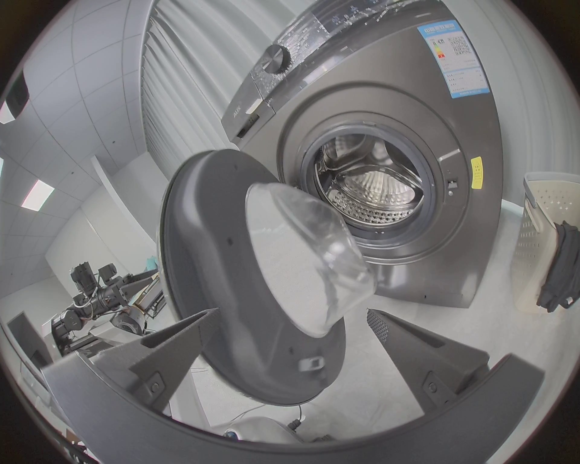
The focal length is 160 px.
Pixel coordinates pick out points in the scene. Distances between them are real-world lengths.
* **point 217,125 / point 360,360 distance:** 1736 mm.
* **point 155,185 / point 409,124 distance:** 4231 mm.
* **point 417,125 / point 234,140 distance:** 462 mm.
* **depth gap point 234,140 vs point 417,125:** 255 mm.
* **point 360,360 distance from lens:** 418 mm.
